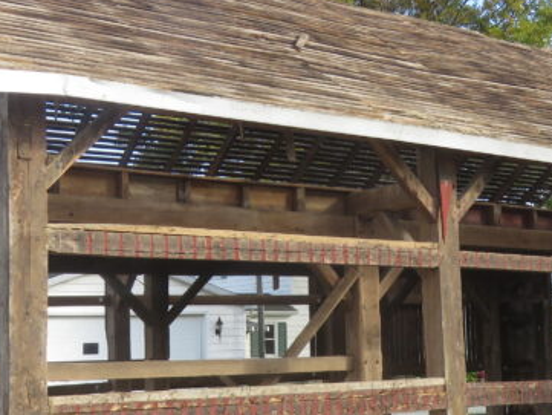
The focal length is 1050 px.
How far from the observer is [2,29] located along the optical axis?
711 centimetres

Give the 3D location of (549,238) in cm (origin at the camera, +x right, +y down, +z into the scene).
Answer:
(356, 40, 1342)

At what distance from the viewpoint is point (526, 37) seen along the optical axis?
2515 cm

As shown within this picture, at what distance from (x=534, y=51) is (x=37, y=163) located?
917 cm

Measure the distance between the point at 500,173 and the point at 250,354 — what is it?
2586 cm

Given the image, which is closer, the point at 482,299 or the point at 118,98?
the point at 118,98

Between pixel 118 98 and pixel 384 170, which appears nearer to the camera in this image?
pixel 118 98

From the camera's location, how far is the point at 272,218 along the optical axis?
10236 mm

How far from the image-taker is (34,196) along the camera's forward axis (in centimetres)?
688

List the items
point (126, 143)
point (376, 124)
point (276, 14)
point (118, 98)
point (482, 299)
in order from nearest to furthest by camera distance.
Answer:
point (118, 98) → point (376, 124) → point (276, 14) → point (126, 143) → point (482, 299)

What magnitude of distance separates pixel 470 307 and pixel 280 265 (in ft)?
17.0

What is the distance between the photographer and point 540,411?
16.7 metres

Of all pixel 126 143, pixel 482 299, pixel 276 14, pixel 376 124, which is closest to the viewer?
pixel 376 124

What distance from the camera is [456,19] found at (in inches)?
1043

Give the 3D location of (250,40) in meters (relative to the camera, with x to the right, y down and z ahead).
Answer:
(-0.22, -1.43, 9.11)

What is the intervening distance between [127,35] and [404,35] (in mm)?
4774

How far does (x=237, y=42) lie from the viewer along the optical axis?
8.94 m

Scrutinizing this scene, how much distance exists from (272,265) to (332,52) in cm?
439

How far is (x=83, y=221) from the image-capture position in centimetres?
953

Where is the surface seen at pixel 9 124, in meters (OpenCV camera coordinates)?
(-1.67, -0.52, 6.82)

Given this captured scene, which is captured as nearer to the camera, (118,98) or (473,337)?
(118,98)

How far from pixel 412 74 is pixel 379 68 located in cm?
39

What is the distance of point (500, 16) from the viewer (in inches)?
1031
